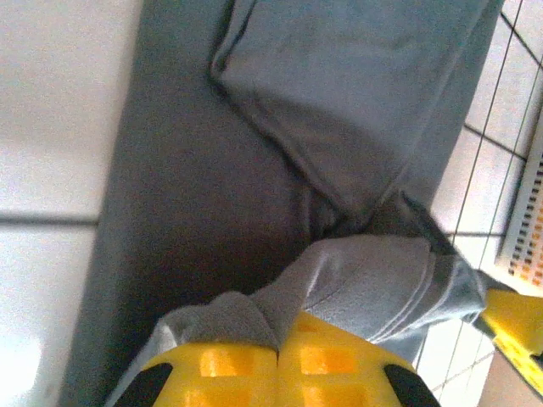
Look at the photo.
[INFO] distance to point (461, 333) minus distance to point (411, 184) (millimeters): 180
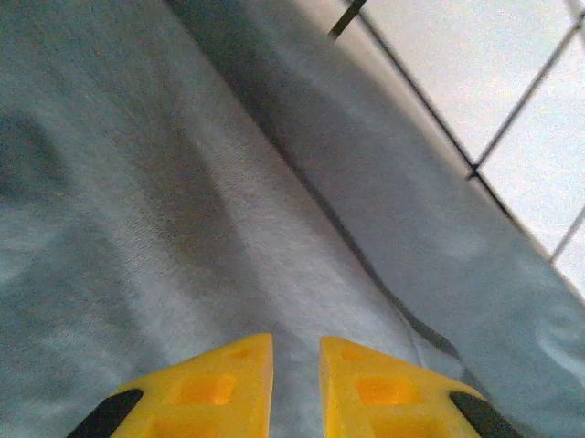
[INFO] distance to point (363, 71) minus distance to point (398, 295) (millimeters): -33
